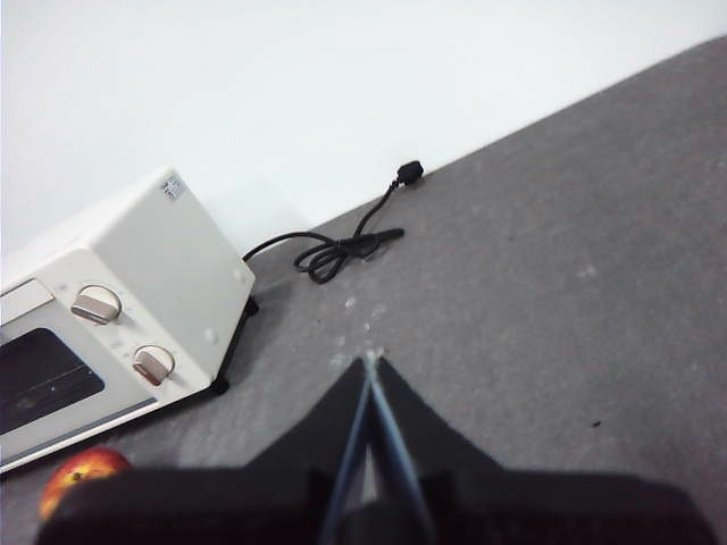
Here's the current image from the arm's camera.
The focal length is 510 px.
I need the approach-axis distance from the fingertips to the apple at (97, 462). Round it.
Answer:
approximately 22 cm
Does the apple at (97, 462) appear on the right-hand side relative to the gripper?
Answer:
no
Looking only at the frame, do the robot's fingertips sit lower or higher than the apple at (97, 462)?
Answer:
higher
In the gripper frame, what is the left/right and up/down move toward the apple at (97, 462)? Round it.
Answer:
left by 23 cm / down by 23 cm
